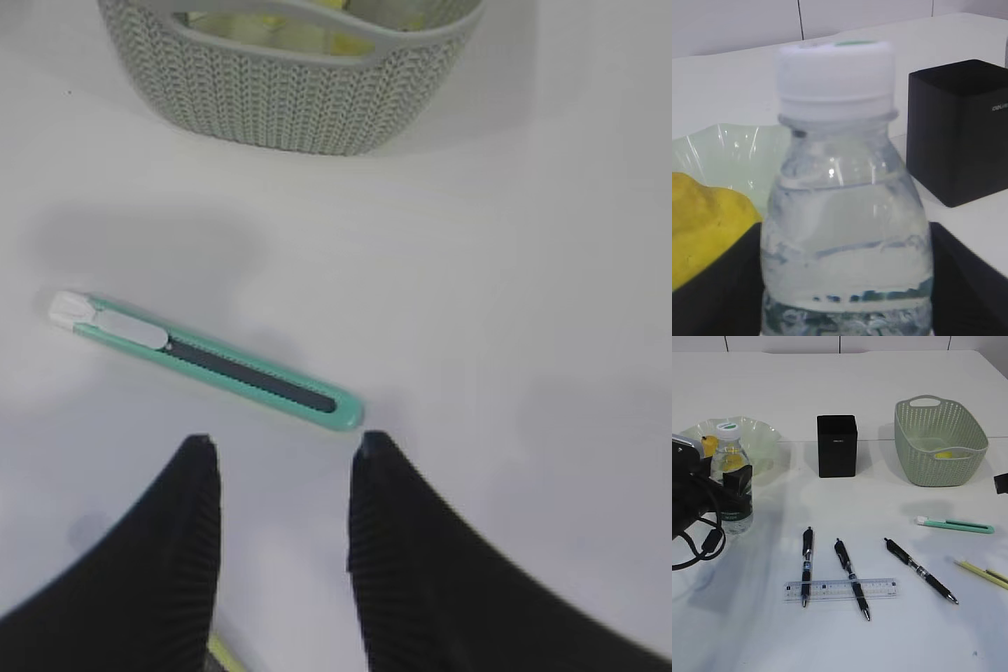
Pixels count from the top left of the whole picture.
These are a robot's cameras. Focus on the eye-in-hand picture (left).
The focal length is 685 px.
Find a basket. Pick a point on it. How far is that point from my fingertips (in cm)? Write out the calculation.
Where the fingertips would meet: pixel (281, 453), depth ~ 12.1 cm
Basket: pixel (286, 84), depth ~ 25.5 cm
Forward = object depth - fingertip depth = 25.5 - 12.1 = 13.4 cm
Right of the fingertips ~ 0.0 cm
Down from the fingertips ~ -10.9 cm
Total distance = sqrt(forward**2 + right**2 + down**2) = sqrt(13.4**2 + 0.0**2 + (-10.9)**2) = 17.3 cm
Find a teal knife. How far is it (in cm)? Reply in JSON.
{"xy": [209, 361], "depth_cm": 26.9}
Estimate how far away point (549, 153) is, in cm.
32.3
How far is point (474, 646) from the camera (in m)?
0.062
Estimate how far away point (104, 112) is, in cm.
31.8
